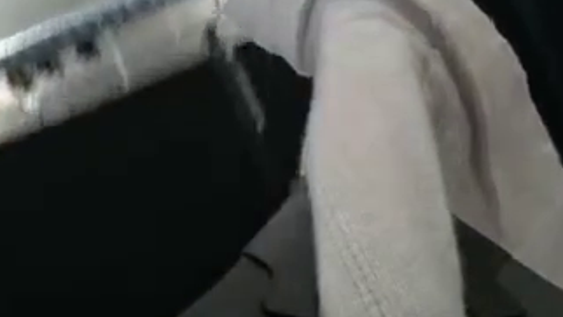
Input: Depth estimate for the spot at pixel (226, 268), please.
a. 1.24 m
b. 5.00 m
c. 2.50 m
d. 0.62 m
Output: a
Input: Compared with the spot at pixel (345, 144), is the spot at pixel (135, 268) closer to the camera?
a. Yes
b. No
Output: b
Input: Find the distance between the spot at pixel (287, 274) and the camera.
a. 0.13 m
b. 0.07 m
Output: b
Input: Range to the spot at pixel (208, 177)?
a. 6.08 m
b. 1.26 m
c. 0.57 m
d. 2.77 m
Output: b
